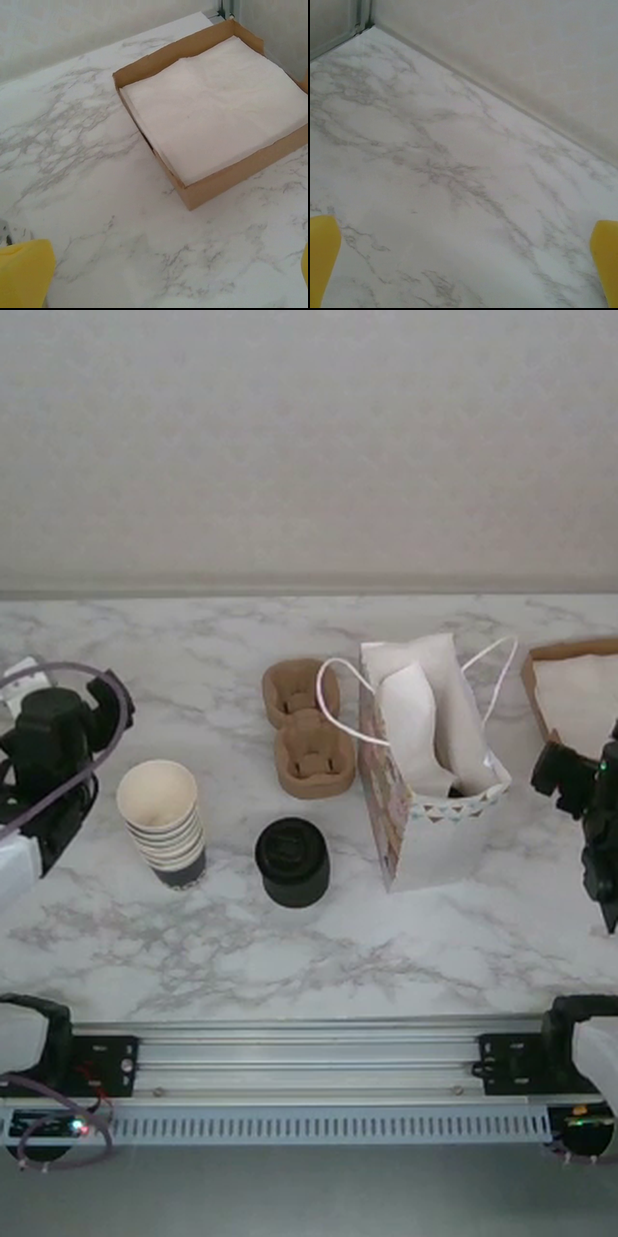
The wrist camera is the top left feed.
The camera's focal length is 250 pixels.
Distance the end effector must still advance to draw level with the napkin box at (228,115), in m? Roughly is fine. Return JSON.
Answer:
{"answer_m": 0.23}
